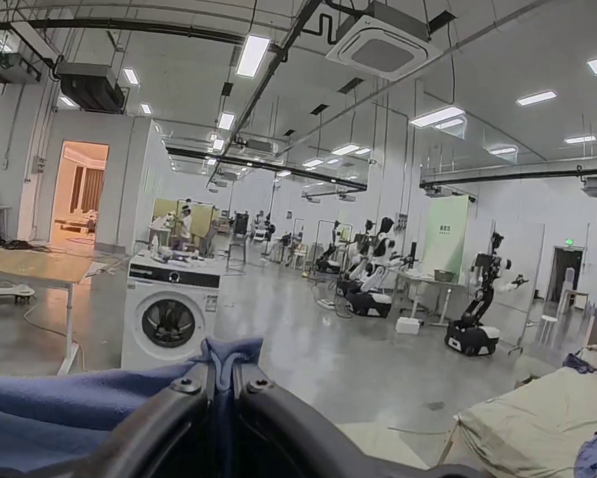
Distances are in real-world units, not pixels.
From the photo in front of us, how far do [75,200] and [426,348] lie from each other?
715.8 cm

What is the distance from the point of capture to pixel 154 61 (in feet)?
22.561

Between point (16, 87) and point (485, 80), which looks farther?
point (485, 80)

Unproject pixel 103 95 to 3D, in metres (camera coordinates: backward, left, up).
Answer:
(-4.640, 3.520, 2.716)

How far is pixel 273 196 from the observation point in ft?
26.981

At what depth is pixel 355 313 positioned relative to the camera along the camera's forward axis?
4918 mm

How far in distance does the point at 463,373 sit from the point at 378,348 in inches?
40.18

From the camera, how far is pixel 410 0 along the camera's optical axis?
13.495ft

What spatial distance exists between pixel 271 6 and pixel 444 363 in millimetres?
6179

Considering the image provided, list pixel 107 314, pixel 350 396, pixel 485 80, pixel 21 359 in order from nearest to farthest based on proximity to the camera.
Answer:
pixel 21 359
pixel 350 396
pixel 107 314
pixel 485 80

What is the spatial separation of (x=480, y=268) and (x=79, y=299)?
4987mm

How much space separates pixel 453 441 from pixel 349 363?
1.637 meters

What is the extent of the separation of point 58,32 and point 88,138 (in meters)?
2.429

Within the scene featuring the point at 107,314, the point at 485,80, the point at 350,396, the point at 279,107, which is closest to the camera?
the point at 350,396

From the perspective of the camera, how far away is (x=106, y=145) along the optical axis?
18.386 feet

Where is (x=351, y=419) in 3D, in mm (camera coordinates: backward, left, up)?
(-1923, -409, -1214)

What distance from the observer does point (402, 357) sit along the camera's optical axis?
10.732 feet

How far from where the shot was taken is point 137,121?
18.937 ft

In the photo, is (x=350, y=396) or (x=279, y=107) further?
(x=279, y=107)

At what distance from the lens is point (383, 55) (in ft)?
10.242

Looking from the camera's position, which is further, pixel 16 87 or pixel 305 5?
pixel 16 87

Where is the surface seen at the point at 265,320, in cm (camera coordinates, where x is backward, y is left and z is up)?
(-385.0, 38.7, -102.4)

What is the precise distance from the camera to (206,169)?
8025 millimetres
